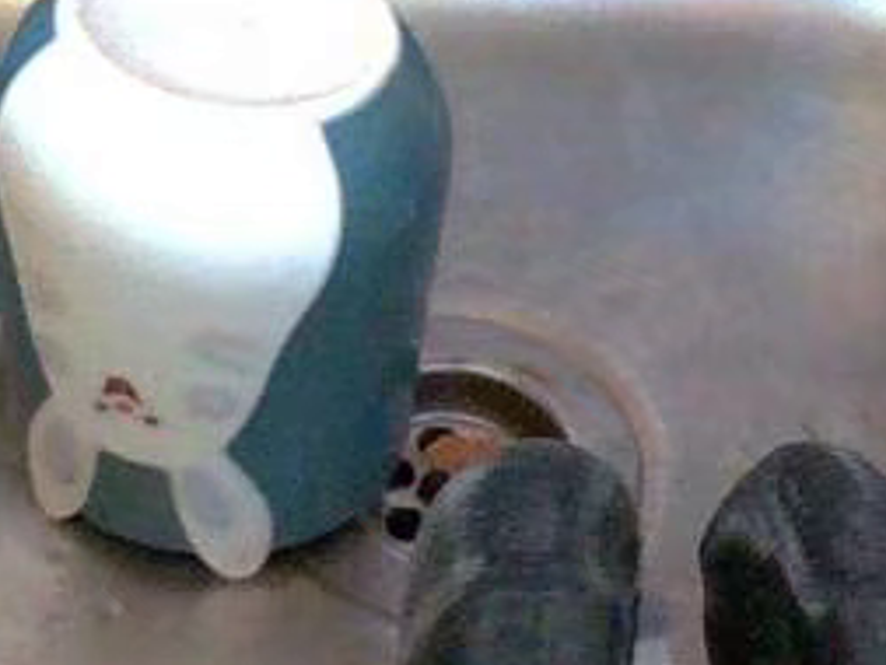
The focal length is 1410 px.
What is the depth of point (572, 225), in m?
0.341
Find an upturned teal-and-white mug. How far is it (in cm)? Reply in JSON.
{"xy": [222, 236], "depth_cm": 21.7}
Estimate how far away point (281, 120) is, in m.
0.214
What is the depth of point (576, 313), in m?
0.329
